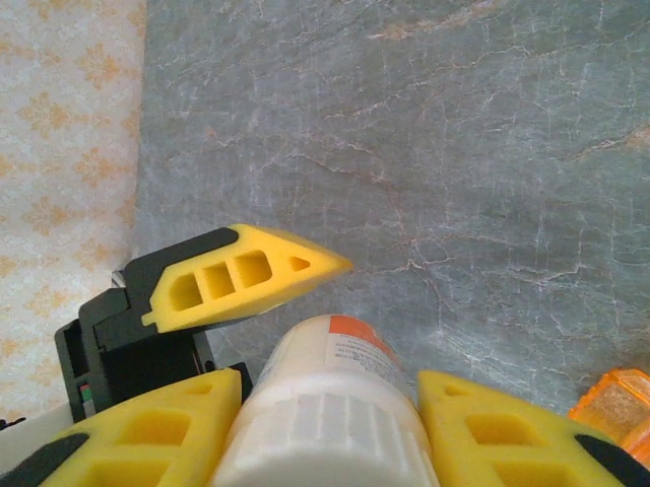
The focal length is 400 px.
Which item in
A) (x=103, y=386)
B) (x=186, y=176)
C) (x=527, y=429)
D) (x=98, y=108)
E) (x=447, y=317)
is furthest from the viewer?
(x=98, y=108)

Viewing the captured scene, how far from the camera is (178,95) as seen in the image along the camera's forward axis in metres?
0.469

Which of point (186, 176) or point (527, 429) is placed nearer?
point (527, 429)

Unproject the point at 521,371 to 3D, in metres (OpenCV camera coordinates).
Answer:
(0.120, 0.082, 0.246)

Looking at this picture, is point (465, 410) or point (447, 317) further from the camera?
point (447, 317)

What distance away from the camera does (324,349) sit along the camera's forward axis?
0.086 m

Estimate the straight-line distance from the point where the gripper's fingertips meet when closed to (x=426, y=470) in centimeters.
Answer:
3.5

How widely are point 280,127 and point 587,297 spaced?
27.1 centimetres

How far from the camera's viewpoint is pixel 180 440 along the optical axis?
0.202ft

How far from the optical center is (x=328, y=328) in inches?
3.85

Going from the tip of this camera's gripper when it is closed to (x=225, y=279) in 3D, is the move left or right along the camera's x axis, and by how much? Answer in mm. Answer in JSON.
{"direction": "left", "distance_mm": 34}

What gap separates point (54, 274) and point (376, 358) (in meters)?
0.671

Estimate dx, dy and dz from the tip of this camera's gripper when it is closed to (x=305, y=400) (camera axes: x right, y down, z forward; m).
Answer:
(-0.005, -0.007, -0.023)

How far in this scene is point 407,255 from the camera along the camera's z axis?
0.950ft

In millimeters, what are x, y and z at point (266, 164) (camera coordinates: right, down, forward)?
(-60, -72, 379)

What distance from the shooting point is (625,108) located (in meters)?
0.197

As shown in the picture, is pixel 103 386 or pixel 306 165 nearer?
pixel 103 386

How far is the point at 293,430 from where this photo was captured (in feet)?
0.202

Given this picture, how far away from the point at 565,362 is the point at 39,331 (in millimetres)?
718

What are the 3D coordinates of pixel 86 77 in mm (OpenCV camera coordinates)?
(-325, -218, 527)

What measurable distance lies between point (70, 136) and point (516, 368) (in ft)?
1.970

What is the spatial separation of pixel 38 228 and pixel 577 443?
676 mm

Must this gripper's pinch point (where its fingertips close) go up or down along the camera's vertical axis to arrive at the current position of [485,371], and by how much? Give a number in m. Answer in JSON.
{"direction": "down", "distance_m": 0.052}

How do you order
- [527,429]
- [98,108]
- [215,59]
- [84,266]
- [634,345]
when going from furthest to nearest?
[84,266] > [98,108] > [215,59] > [634,345] > [527,429]

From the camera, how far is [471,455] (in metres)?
0.061

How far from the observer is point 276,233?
12.9 centimetres

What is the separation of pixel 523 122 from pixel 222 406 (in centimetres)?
22.5
